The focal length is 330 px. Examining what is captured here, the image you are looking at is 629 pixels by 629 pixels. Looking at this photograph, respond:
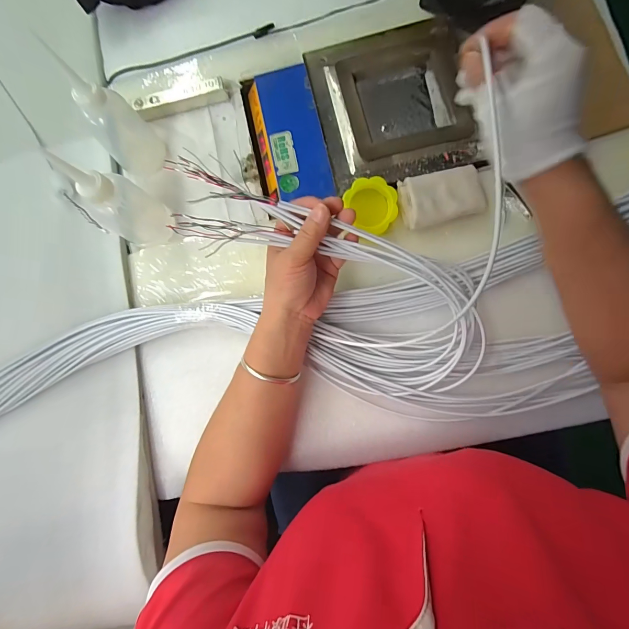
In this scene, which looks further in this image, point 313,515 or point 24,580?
point 24,580

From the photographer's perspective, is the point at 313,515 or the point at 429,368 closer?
the point at 313,515

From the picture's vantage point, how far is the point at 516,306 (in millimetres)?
379

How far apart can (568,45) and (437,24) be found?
274 mm

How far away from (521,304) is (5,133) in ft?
2.578

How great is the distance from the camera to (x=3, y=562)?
1.166 feet

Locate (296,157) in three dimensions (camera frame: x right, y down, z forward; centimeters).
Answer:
(-2.3, -20.2, 42.7)

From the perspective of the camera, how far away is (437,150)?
403 millimetres

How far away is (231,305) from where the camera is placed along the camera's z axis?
38.6cm

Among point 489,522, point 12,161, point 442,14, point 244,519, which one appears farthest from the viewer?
point 12,161

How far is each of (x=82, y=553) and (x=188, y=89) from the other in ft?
1.842

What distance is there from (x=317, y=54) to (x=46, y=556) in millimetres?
665

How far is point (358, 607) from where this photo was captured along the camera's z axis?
0.655 feet

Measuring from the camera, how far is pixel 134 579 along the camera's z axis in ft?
1.117

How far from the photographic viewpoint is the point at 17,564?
353 mm

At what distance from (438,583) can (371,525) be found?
0.063 metres

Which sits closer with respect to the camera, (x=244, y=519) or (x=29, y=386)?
(x=244, y=519)

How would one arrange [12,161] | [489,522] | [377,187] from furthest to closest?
[12,161] > [377,187] > [489,522]

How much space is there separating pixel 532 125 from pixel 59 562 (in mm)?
595

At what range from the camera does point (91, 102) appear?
35.0 centimetres

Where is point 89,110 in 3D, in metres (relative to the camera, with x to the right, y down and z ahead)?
(-0.240, -0.218, 0.355)

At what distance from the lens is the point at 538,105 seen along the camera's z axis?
24.7cm

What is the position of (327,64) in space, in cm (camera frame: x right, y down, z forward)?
(1.7, -32.4, 43.2)
